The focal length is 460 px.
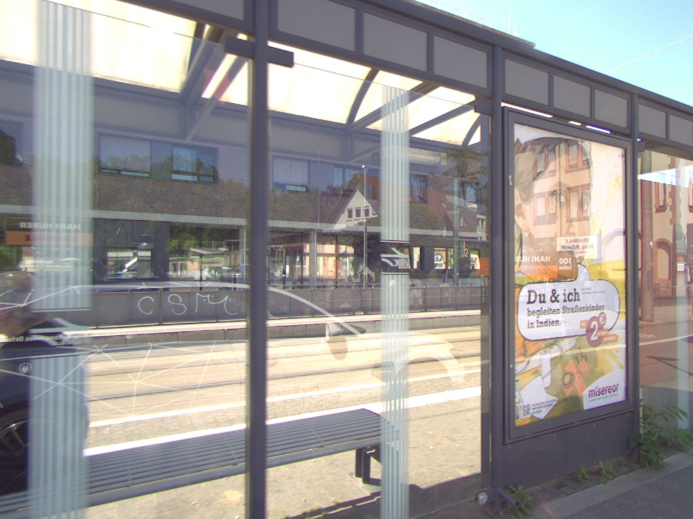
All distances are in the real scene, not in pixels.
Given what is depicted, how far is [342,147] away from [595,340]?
2477mm

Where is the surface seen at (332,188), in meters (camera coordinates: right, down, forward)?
(-0.78, -3.76, 25.54)

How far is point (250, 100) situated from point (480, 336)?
9623mm

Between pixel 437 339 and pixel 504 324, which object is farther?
pixel 437 339

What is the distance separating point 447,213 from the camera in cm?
2891

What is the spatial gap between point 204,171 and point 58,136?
21971mm

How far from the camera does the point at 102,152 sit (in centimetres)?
164

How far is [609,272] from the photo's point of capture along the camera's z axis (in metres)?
3.15

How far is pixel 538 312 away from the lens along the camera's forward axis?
2.77 metres

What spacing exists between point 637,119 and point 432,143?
1819 mm

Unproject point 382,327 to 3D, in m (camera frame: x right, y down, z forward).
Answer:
(0.96, 1.77, 12.28)

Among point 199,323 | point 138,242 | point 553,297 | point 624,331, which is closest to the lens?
point 553,297

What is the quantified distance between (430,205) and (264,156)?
26.9m

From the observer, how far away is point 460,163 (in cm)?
481

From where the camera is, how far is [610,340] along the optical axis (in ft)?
10.1

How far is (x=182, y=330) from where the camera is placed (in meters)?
10.3

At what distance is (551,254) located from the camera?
2.84 meters

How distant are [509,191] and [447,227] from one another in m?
26.7

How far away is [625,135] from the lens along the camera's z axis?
319cm

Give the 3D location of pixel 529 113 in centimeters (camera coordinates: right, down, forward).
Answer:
(108, -83, 268)

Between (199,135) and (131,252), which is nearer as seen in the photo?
(199,135)

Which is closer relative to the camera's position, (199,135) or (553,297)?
(553,297)

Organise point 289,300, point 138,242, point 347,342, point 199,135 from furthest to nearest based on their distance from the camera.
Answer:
1. point 138,242
2. point 289,300
3. point 347,342
4. point 199,135
